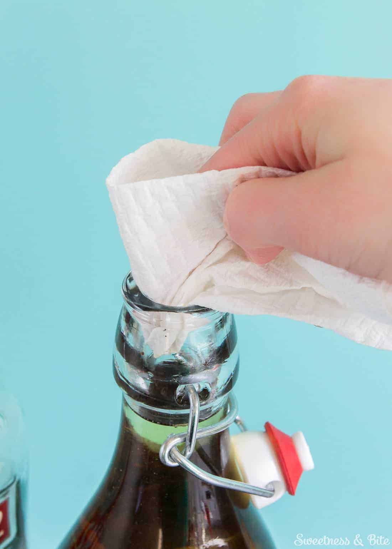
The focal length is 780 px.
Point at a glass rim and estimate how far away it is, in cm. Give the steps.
Position in the image: (155, 307)
Opposite edges: (122, 291), (222, 313)
Span in the image = √((222 − 122)² + (313 − 291)²) = 102 px
Real span ≈ 2.6 cm
Distance = focal length × real span ÷ span in the image = 780 × 2.6 ÷ 102 = 19.9 cm
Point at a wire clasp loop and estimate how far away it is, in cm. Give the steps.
Position in the image: (194, 435)
Opposite edges: (185, 387), (263, 497)
Span in the image = √((263 − 185)² + (497 − 387)²) = 135 px
Real span ≈ 3.5 cm
Distance = focal length × real span ÷ span in the image = 780 × 3.5 ÷ 135 = 20.2 cm
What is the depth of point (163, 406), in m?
0.207
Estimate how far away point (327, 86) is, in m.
0.172
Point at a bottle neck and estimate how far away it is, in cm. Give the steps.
Position in the image: (172, 358)
Opposite edges: (120, 314), (225, 402)
Span in the image = √((225 − 120)² + (402 − 314)²) = 137 px
Real span ≈ 3.6 cm
Distance = focal length × real span ÷ span in the image = 780 × 3.6 ÷ 137 = 20.5 cm
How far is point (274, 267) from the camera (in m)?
0.189
